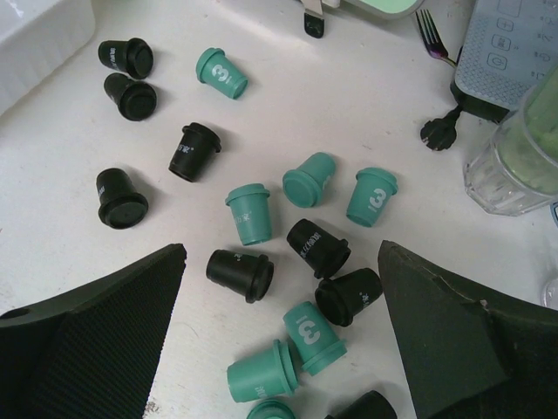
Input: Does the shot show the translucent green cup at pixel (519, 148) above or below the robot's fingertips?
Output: Above.
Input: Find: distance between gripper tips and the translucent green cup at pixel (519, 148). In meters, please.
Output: Around 0.207 metres.
